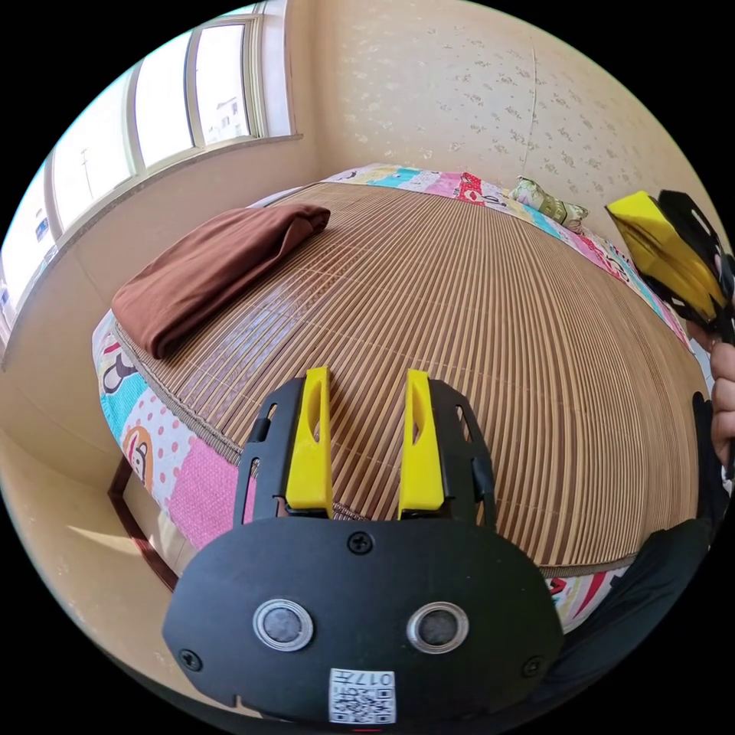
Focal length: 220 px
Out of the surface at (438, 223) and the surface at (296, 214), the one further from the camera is the surface at (438, 223).
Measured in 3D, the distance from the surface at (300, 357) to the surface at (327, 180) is 94.8cm.
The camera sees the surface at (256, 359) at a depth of 19.7cm.
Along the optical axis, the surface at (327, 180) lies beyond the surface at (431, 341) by 47.9cm.
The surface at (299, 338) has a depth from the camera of 21.3cm.
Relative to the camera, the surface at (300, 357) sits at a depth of 19.9cm.
